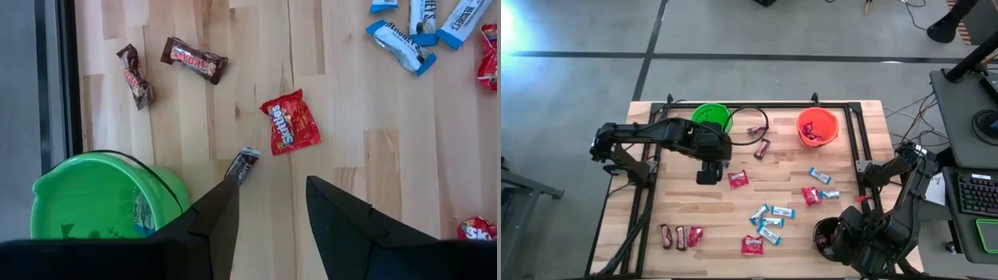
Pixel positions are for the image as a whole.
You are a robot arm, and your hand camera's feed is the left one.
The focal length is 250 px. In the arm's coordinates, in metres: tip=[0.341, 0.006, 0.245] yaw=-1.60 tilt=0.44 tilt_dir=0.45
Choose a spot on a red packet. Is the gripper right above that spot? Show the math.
Red packet: pixel (288, 122)
Spot straight below the gripper: (297, 162)
Gap right in the picture ≈ -0.009 m
Gap up in the picture ≈ 0.055 m
Picture right, in the arm's axes = (cos(yaw), sin(yaw)) = (cos(-1.60), sin(-1.60)) = (-0.029, -1.000)
Picture up, in the arm's axes = (-sin(yaw), cos(yaw)) = (1.000, -0.029)
Move = gap right * picture right + gap up * picture up = -0.009 * (-0.029, -1.000) + 0.055 * (1.000, -0.029) = (0.055, 0.007) m
Goal = tip + move = (0.341, 0.006) + (0.055, 0.007) = (0.396, 0.013) m
Distance to move = sqrt(0.055^2 + 0.007^2) = 0.055 m
Lined up (within 0.02 m)? 0.055 >= 0.02, so no
